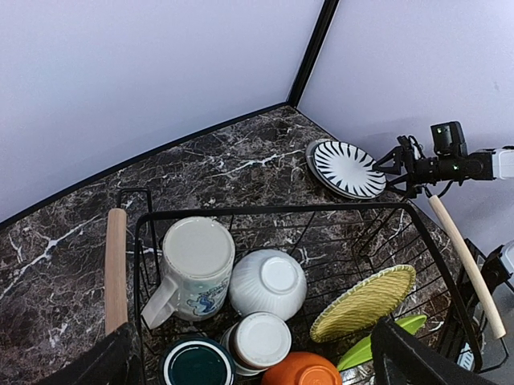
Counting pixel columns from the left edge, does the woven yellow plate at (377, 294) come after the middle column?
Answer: yes
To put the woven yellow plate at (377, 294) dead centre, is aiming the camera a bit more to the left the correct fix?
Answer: no
